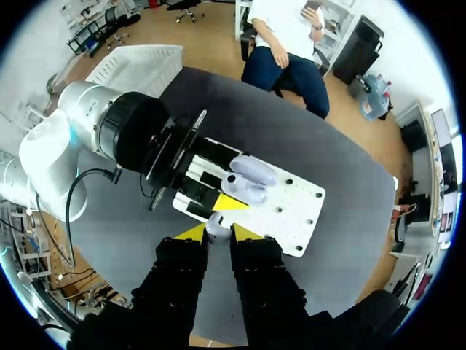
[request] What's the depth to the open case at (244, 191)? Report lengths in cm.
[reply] 14.7 cm
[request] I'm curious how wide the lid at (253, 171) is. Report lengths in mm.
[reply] 21 mm
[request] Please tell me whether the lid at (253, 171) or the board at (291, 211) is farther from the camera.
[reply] the board
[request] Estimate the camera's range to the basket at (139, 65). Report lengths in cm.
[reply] 39.0 cm
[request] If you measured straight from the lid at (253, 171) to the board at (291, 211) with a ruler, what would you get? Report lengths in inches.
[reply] 8.0 in
